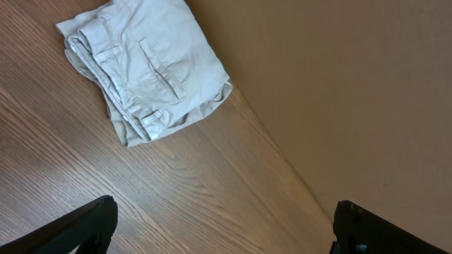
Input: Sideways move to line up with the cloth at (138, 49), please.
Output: 16.4 cm left
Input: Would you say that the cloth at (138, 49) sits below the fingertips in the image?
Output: no
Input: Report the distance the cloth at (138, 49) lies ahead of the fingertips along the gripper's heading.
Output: 37.3 cm
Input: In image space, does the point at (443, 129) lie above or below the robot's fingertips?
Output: above
